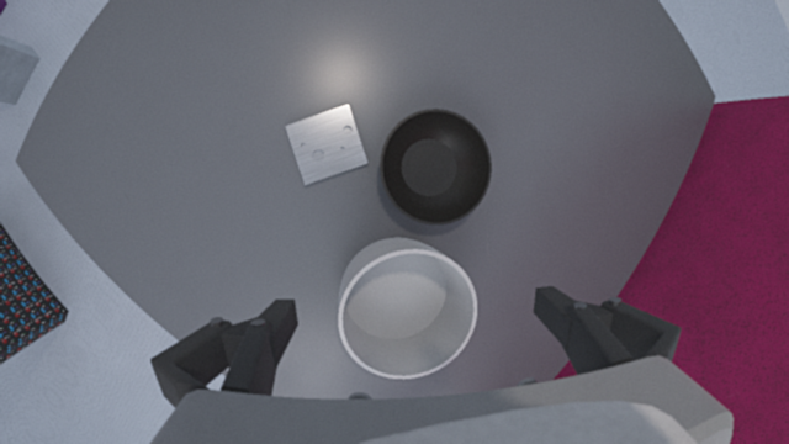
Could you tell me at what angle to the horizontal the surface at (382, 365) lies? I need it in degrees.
89 degrees.

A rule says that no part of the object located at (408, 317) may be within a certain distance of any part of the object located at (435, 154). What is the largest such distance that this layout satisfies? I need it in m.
0.021 metres.

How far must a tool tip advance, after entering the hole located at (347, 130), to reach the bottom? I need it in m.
0.005 metres.

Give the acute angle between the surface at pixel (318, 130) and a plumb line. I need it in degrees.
90 degrees.

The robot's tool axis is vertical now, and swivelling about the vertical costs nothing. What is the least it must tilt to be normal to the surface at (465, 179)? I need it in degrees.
44 degrees.

